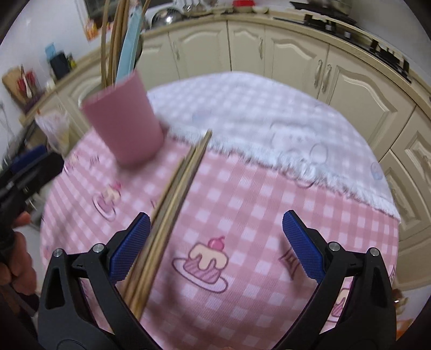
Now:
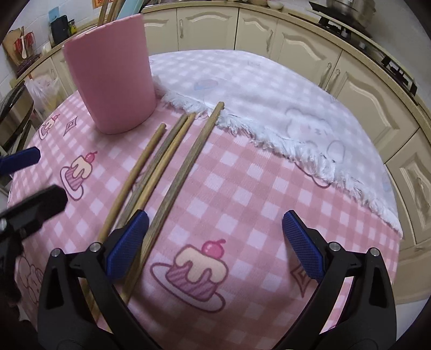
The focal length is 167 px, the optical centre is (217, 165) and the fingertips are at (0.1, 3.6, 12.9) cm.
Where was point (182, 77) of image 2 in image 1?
[181, 109]
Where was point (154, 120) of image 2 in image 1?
[163, 151]
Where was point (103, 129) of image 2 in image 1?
[123, 161]
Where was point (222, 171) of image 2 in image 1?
[219, 185]
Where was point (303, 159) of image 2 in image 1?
[284, 167]
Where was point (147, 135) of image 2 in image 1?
[160, 164]
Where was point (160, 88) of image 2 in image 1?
[164, 124]
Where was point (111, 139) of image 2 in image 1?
[131, 170]
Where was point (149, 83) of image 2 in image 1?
[154, 123]
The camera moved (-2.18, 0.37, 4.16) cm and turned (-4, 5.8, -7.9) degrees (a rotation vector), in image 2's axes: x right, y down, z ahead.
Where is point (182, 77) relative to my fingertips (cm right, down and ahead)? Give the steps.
Match in image 1: (181, 109)
Lens distortion: too large to triangulate
Depth by eye ≈ 20.4 cm
Right of the camera ≈ -4.8 cm
Down from the camera ≈ -12.2 cm
From the fingertips = (right, down, depth) − fingertips = (-4.8, -12.2, 20.4) − (0.1, 3.6, 12.9) = (-4.9, -15.8, 7.5) cm
Between the fingers? no
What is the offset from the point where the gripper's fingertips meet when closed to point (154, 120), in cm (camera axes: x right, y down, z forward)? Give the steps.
Match in image 1: (163, 151)
Lens distortion: too large to triangulate
Depth by eye ≈ 16.1 cm
Right of the camera ≈ -6.6 cm
Down from the camera ≈ -4.8 cm
From the fingertips = (right, down, depth) − fingertips = (-6.6, -4.8, 16.1) − (0.1, 3.6, 12.9) = (-6.7, -8.4, 3.2) cm
Between the fingers? no
